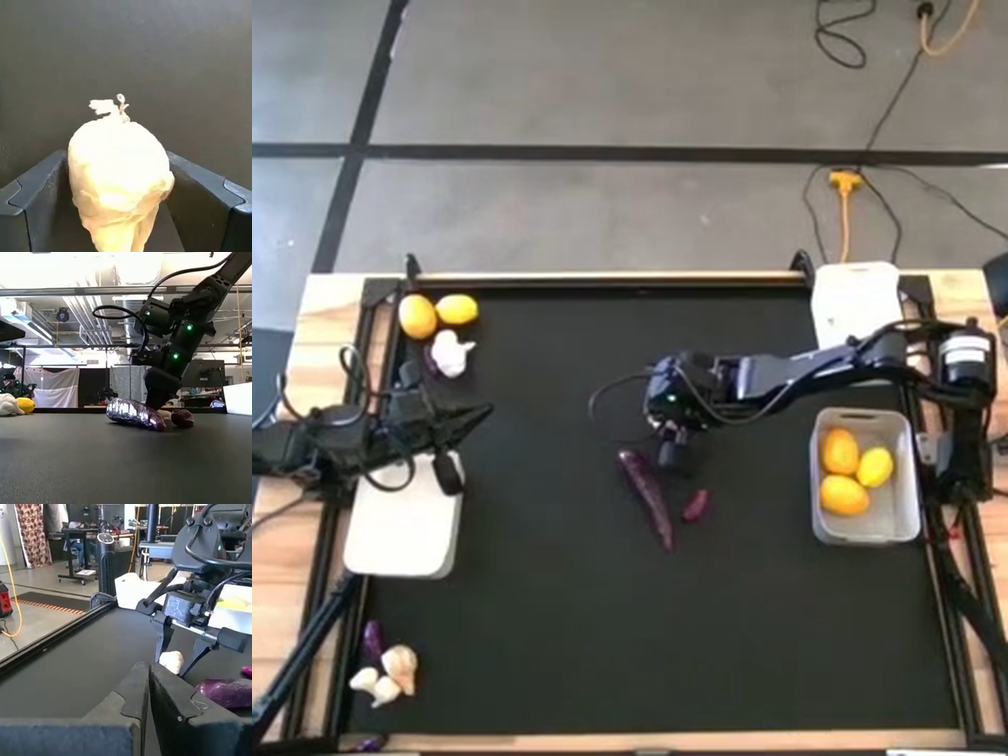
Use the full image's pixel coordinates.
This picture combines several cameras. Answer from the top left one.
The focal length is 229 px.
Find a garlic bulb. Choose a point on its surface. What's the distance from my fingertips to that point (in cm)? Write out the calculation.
Where the fingertips would meet: pixel (119, 166), depth ≈ 10.9 cm
Garlic bulb: pixel (117, 178), depth ≈ 8.4 cm
Ahead = object depth − fingertip depth = 8.4 − 10.9 = -2.5 cm
Right of the fingertips ≈ -0.3 cm
Down from the fingertips ≈ 0.0 cm
Straight-line distance = √(ahead² + right² + down²) = √((-2.5)² + (-0.3)² + 0.0²) = 2.5 cm
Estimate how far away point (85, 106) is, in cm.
11.5
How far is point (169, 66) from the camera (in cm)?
12.4
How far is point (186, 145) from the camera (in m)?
0.120
